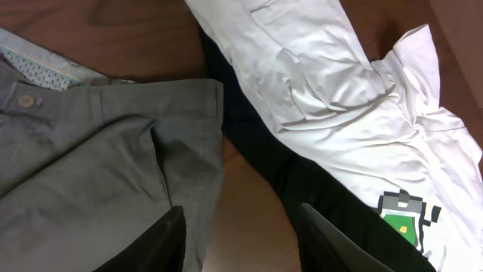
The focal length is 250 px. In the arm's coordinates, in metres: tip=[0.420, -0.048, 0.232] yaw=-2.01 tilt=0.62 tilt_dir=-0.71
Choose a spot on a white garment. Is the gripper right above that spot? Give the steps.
White garment: pixel (324, 98)
Going straight down, the gripper lands at: (206, 191)
Gap right in the image: about 0.160 m
Gap up in the image: about 0.127 m
Image right, in the arm's axes = (cos(yaw), sin(yaw)) = (cos(-2.01), sin(-2.01)) = (-0.425, -0.905)
Image up, in the arm's axes = (-sin(yaw), cos(yaw)) = (0.905, -0.425)
Move = gap right * image right + gap up * image up = 0.160 * (-0.425, -0.905) + 0.127 * (0.905, -0.425) = (0.047, -0.199) m
Target = tip + move = (0.420, -0.048) + (0.047, -0.199) = (0.467, -0.247) m
Length of the move = sqrt(0.047^2 + (-0.199)^2) = 0.204 m
Lined up (within 0.02 m)? 0.204 >= 0.02, so no
